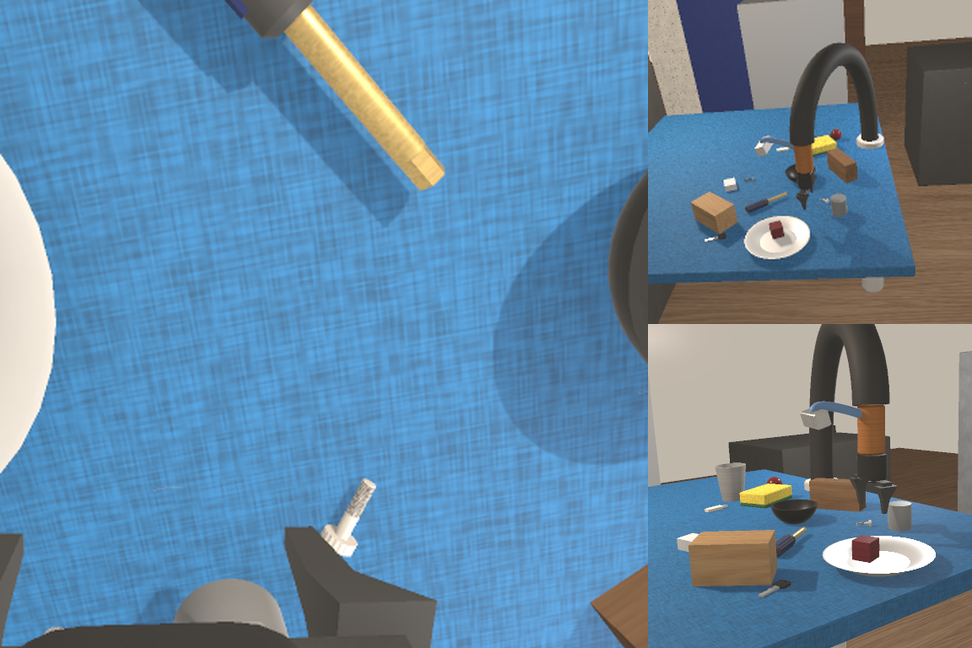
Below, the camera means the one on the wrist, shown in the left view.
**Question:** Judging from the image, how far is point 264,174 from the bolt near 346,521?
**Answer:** about 11.8 centimetres

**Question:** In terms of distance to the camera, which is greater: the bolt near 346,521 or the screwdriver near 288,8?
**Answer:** the bolt

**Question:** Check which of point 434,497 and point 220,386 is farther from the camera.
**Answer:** point 434,497

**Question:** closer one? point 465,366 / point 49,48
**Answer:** point 49,48

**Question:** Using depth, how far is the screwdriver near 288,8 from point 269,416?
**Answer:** about 11.9 centimetres

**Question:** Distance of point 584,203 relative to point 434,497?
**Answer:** about 10.6 centimetres

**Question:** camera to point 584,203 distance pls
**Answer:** about 21.7 centimetres

